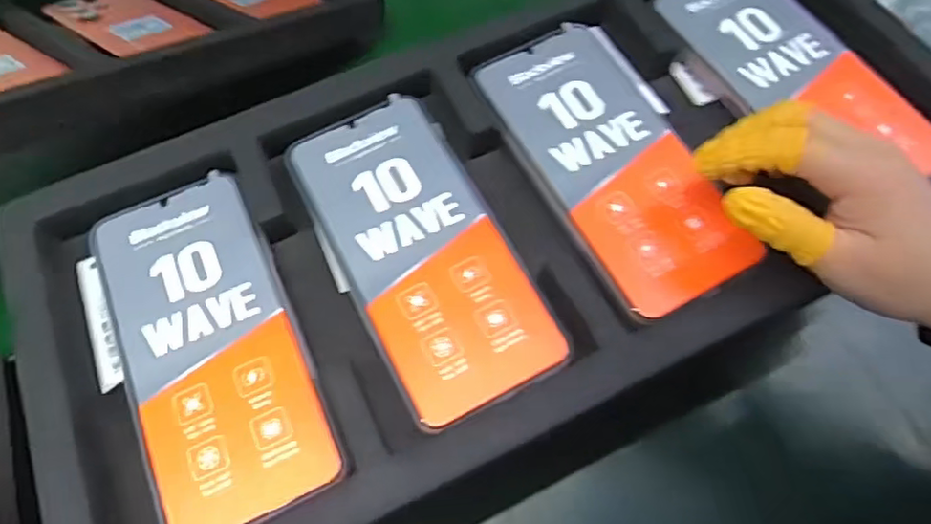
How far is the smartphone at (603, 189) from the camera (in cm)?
32.3
